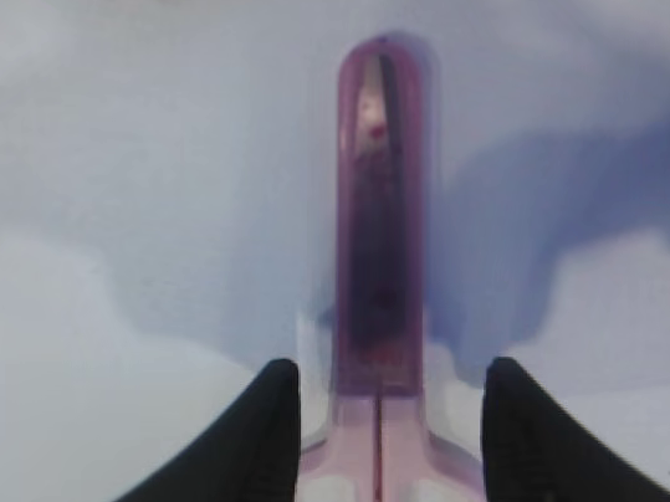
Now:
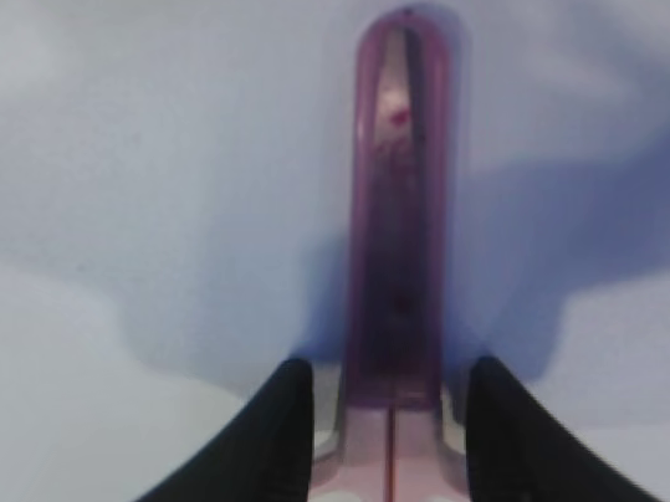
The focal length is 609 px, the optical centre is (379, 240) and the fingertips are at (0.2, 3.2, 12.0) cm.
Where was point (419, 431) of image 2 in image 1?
[404, 416]
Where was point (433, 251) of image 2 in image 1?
[412, 248]
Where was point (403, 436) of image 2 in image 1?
[389, 422]
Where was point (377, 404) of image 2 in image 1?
[364, 392]
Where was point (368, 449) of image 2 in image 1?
[357, 434]
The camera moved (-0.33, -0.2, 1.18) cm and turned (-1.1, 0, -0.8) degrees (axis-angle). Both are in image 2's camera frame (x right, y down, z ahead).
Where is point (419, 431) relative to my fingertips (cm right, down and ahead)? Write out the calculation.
Same point in image 1: (404, 416)
Lens distortion: small
Corrected for the turn = (404, 416) rotated by (1.1, 0, 0.8) degrees = (402, 404)
Disparity in y = 404 - 431 = -27 px
Pixels from centre = 404 - 240 = 164 px
Depth = (focal length * move down - pixels from centre * move ahead) / disparity = (609 * (-0.2) - 164 * 1.18) / (-27) = (-121.8 - 193.52) / (-27) = -315.32 / (-27) = 11.7 cm
Right of the camera = (x - centre x) * depth / focal length = (419 - 379) * 11.7 / 609 = 0.8 cm
Down from the camera = (y - centre y) * depth / focal length = (431 - 240) * 11.7 / 609 = 3.7 cm
Offset = (right, down, depth) - fingertips = (0.8, 3.7, 11.7) - (0.2, 3.2, 12.0) = (0.6, 0.5, -0.3) cm
Would closing now pinch that exact spot? yes
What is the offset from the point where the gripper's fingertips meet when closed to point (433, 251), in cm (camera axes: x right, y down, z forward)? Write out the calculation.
Same point in image 1: (412, 248)
Lens distortion: small
Corrected for the turn = (412, 248) rotated by (1.1, 0, 0.8) degrees = (412, 237)
Disparity in x = 412 - 433 = -21 px
Pixels from centre = 412 - 379 = 33 px
Depth = (focal length * move right - pixels from centre * move ahead) / disparity = (609 * (-0.33) - 33 * 1.18) / (-21) = (-200.97 - 38.94) / (-21) = -239.91 / (-21) = 11.4 cm
Right of the camera = (x - centre x) * depth / focal length = (433 - 379) * 11.4 / 609 = 1.0 cm
Down from the camera = (y - centre y) * depth / focal length = (251 - 240) * 11.4 / 609 = 0.2 cm
Offset = (right, down, depth) - fingertips = (1.0, 0.2, 11.4) - (0.2, 3.2, 12.0) = (0.8, -3.0, -0.6) cm
Would closing now pinch that exact spot? no
